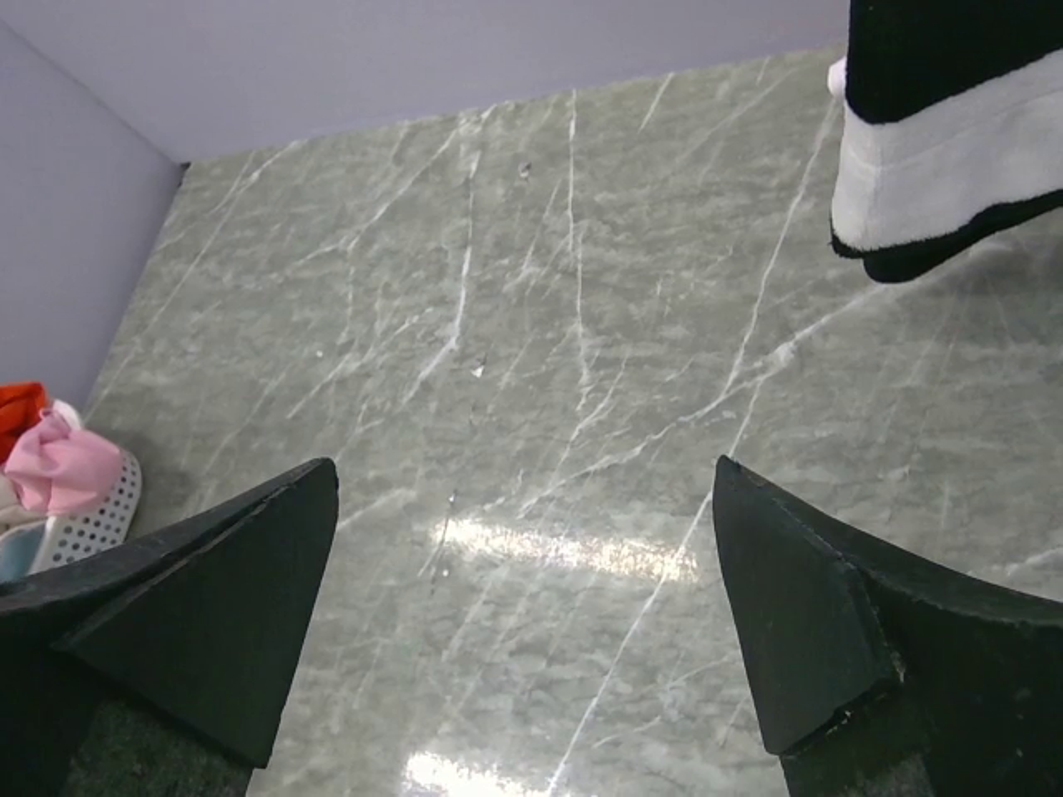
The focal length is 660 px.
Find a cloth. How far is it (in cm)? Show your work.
Pixel: (63, 469)
Edge pixels: (39, 511), (83, 431)
Size in the image = sqrt((83 - 39)^2 + (511 - 431)^2) = 91 px
Actual size ≈ 7.3 cm
Depth = focal length * actual size / size in the image = 660 * 7.3 / 91 = 52.9 cm
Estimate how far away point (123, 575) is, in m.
0.081
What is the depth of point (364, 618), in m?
0.487
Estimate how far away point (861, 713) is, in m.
0.079
